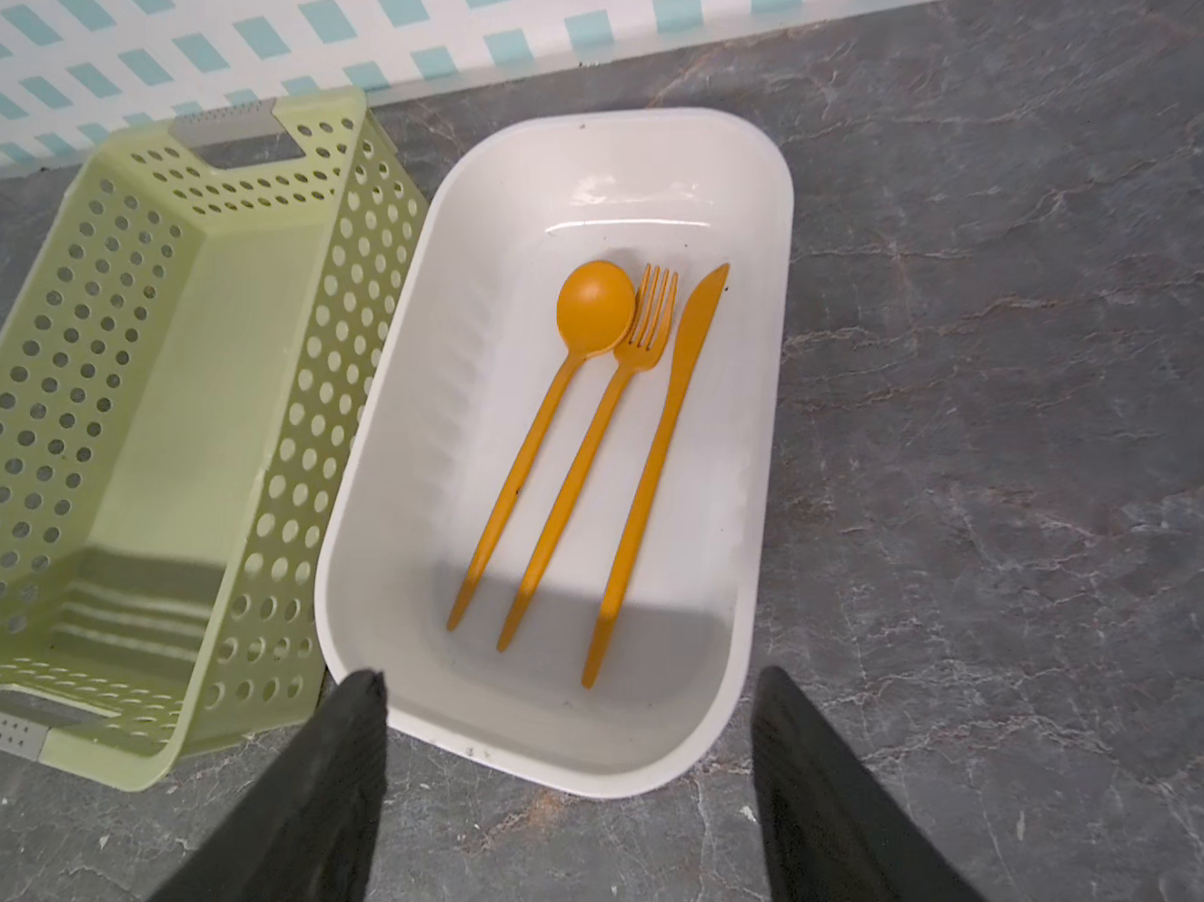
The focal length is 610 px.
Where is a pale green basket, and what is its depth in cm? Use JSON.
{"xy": [88, 618], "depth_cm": 34.7}
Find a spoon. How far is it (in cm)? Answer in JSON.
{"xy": [597, 295], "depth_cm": 29.5}
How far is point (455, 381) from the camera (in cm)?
30.6
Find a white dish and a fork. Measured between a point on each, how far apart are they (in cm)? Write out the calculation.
White dish: at (633, 190), depth: about 30.5 cm
Fork: at (640, 349), depth: about 29.6 cm
Gap in the image plane: about 7.4 cm
Depth gap = 30.5 - 29.6 = 0.9 cm
Total distance = sqrt(gap in the image plane^2 + depth gap^2) = sqrt(7.4^2 + 0.9^2) = 7.5 cm
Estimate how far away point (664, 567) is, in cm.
25.8
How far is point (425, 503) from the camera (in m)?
0.289
